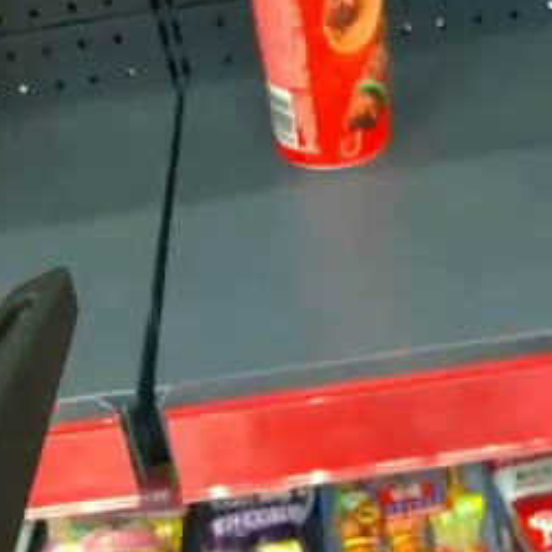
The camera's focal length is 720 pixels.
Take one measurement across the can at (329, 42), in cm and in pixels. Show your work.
Physical span ≈ 6.4 cm
Edges: (259, 46), (384, 40)
Span in the image = √((384 - 259)² + (46 - 40)²) = 125 px
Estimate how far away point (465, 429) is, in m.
0.286
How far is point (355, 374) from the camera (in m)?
0.283
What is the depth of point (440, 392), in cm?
28.1
